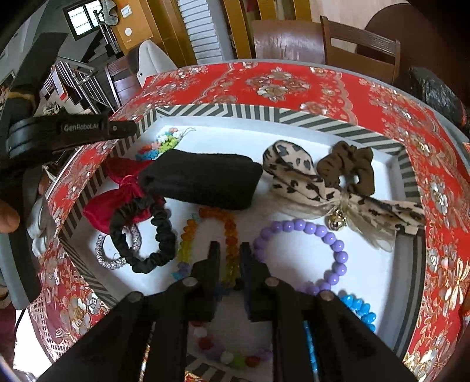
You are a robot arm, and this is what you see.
Operator: To widen the gap between the leopard bow and the black pouch by nudging only the black pouch, which side of the black pouch do you touch, right or left, in the camera's view?
Robot: right
Operator: Suppose the camera were aimed squarely at the leopard bow. Which way, right or left, should it pan to center the black scrunchie?
Robot: left
